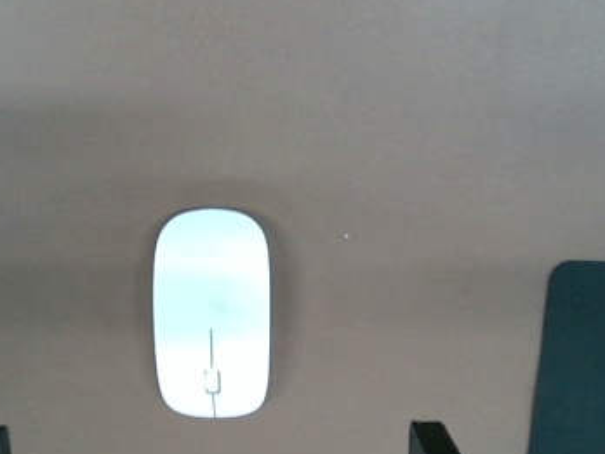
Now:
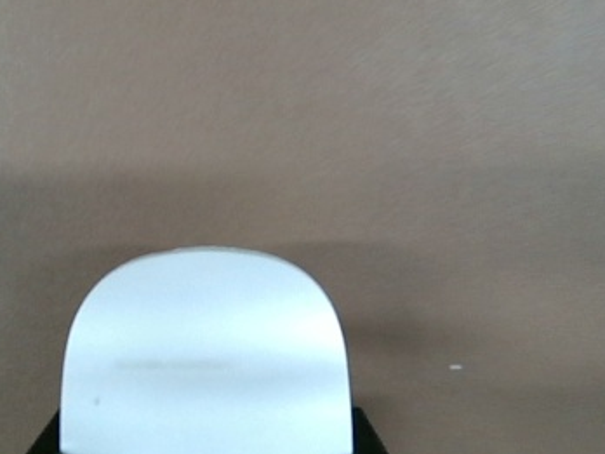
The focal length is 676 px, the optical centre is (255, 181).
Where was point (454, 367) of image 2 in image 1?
[347, 236]
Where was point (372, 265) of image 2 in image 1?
[305, 181]
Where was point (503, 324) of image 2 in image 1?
[373, 213]
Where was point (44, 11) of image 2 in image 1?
[130, 44]
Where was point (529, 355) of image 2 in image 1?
[387, 230]
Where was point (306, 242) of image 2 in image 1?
[270, 169]
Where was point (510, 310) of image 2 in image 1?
[377, 206]
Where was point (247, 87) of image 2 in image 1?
[239, 87]
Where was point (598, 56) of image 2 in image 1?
[428, 72]
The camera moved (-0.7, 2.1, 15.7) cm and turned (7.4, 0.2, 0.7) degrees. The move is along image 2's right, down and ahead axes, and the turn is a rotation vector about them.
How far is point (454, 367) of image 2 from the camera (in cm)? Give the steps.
Match in image 1: (347, 236)
Lens distortion: small
Without the rotation = (347, 236) rotated by (-7.4, -0.2, -0.7) degrees = (348, 324)
Parallax in x = 348 - 454 = -106 px
Pixels from centre = 348 - 255 = 93 px
Depth = (focal length × move right - pixels from centre × move ahead) / parallax = (676 × (-0.7) - 93 × 15.7) / (-106) = (-473.2 - 1460.1) / (-106) = -1933.3 / (-106) = 18.2 cm
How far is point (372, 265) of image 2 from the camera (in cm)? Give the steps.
Match in image 1: (305, 181)
Lens distortion: small
Without the rotation = (305, 181) rotated by (-7.4, -0.2, -0.7) degrees = (304, 268)
Parallax in x = 304 - 372 = -68 px
Pixels from centre = 304 - 255 = 49 px
Depth = (focal length × move right - pixels from centre × move ahead) / parallax = (676 × (-0.7) - 49 × 15.7) / (-68) = (-473.2 - 769.3) / (-68) = -1242.5 / (-68) = 18.3 cm
